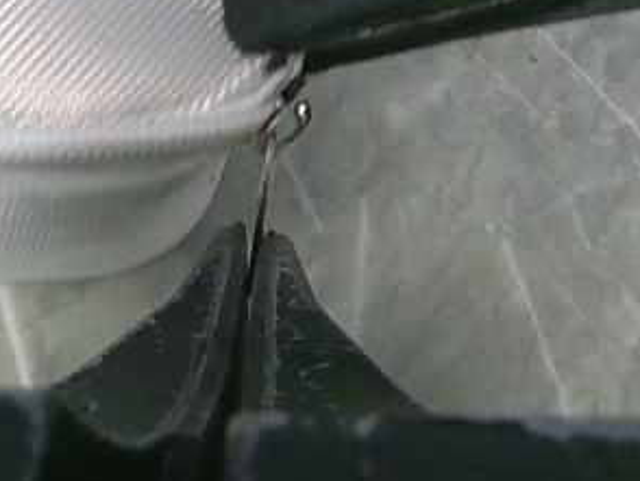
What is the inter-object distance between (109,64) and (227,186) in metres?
0.100

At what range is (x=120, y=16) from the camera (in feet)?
0.375

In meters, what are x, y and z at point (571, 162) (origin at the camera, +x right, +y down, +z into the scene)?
(0.072, -0.023, 0.245)

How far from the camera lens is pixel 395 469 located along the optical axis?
3.4 centimetres

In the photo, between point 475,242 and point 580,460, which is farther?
point 475,242

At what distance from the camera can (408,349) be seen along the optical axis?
0.711 feet

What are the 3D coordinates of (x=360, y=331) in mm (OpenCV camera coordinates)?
(10, 22, 214)

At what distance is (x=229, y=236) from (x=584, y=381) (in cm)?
12.6

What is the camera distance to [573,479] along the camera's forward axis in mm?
34

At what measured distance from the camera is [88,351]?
0.194 meters

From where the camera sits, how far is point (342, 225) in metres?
0.220

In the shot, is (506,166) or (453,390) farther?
(506,166)

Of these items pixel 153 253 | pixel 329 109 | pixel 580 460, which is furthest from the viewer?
pixel 329 109

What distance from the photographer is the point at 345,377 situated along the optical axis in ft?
0.285

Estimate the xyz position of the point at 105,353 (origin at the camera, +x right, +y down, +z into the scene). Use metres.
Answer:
(-0.023, 0.012, 0.093)

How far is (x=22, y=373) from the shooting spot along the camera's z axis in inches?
7.45

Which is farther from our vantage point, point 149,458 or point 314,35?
point 314,35

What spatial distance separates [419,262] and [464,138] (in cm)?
3.9

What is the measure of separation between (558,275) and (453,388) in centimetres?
4.4

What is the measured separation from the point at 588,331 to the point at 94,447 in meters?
0.209

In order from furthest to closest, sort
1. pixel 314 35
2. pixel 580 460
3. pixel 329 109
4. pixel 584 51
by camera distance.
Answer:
1. pixel 584 51
2. pixel 329 109
3. pixel 314 35
4. pixel 580 460

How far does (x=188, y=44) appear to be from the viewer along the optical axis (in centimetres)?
11.9
